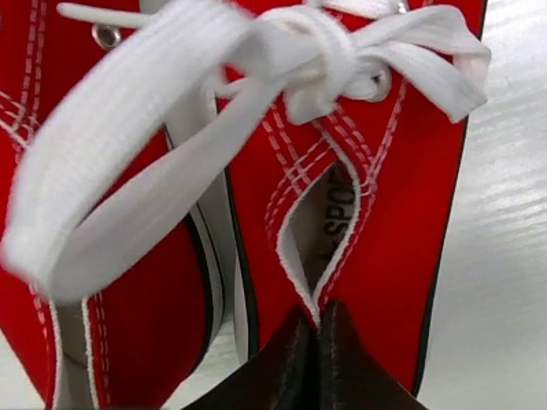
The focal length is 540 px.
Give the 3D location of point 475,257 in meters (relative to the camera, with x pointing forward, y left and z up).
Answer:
(0.181, -0.070, -0.018)

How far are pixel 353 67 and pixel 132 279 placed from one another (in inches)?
2.97

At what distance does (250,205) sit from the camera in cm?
13.3

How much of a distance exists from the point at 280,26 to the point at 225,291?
10.3 cm

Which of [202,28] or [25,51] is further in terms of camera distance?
[25,51]

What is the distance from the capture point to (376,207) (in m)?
0.129

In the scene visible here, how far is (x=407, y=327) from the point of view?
0.141m

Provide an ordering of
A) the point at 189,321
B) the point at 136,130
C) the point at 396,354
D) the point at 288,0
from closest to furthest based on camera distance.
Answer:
the point at 136,130
the point at 288,0
the point at 396,354
the point at 189,321

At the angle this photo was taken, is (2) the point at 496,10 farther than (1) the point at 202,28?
Yes

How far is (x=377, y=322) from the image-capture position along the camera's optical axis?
13.7 cm

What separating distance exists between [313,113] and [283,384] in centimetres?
5.6

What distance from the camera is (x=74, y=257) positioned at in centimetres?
9.0

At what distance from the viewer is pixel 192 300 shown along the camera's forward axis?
0.550 feet

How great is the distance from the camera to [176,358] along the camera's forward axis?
158 millimetres

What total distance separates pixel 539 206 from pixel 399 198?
0.075 meters

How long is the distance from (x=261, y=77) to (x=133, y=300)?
6.9cm

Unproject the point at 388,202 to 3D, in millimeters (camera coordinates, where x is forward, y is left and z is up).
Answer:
(130, -28, 1)

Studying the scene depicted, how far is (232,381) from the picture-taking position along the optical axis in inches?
3.57

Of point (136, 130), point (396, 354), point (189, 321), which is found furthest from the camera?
point (189, 321)

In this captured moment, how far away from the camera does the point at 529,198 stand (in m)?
0.176

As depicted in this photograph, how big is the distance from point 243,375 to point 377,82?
2.63 inches

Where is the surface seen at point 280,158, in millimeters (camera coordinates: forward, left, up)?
(124, -2, 10)

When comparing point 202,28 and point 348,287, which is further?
point 348,287
